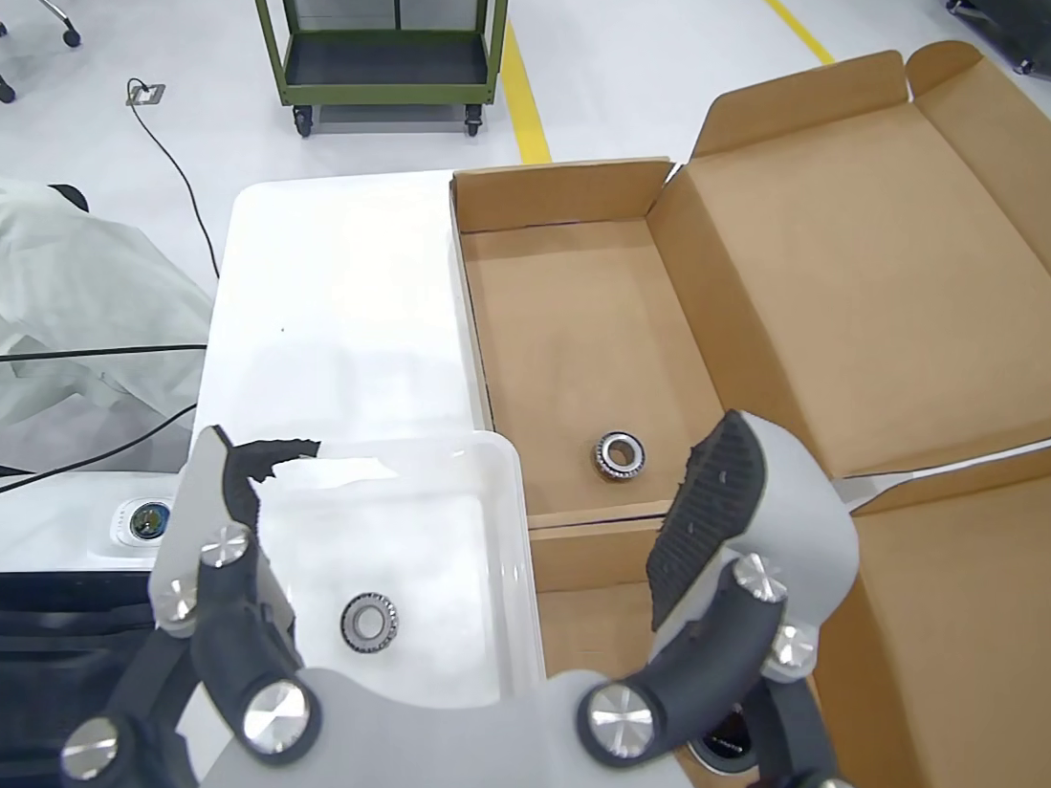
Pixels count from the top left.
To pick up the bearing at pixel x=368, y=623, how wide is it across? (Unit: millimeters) 39 mm
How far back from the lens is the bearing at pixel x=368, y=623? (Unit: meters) 0.300 m
